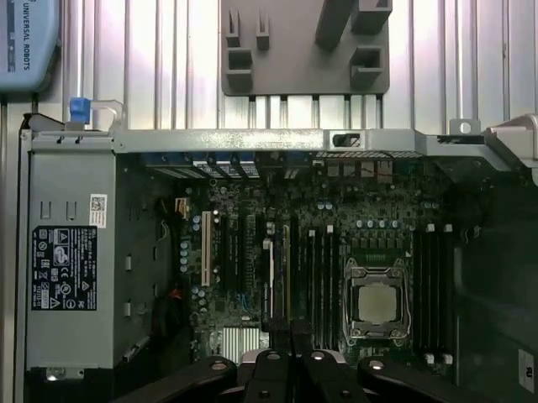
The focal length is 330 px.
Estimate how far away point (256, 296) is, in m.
0.389
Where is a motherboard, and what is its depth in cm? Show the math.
Pixel: (334, 245)
Endpoints: (180, 265), (446, 267)
Size in the image = sqrt((446 - 180)^2 + (267 - 265)^2) = 266 px
Physical size ≈ 31.0 cm
Distance = focal length * physical size / size in the image = 330 * 31.0 / 266 = 38.5 cm
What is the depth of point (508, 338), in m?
0.296
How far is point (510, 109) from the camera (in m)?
0.411
